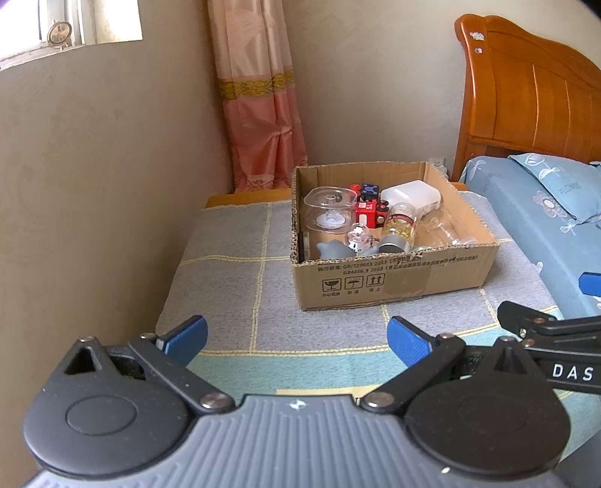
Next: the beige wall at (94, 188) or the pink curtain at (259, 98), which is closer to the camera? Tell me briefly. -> Pretty sure it's the beige wall.
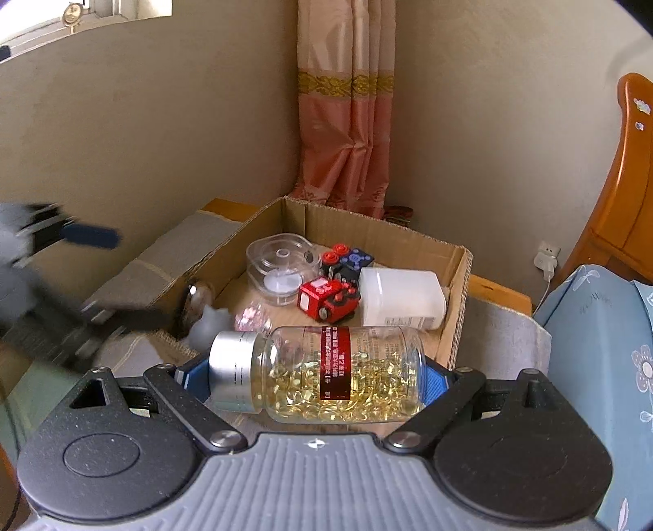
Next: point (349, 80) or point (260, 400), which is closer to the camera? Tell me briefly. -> Pretty sure it's point (260, 400).
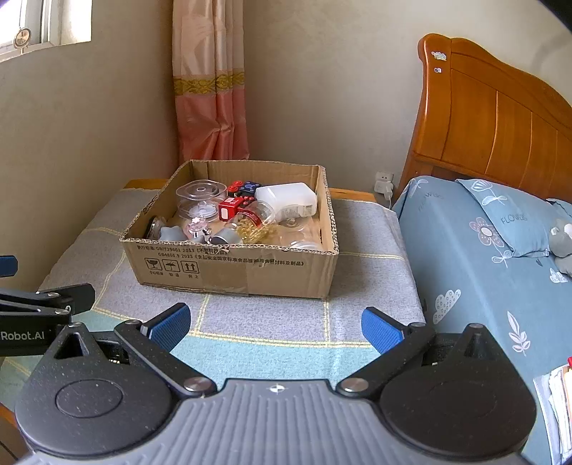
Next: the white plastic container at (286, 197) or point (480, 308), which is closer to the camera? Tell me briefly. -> Pretty sure it's the white plastic container at (286, 197).
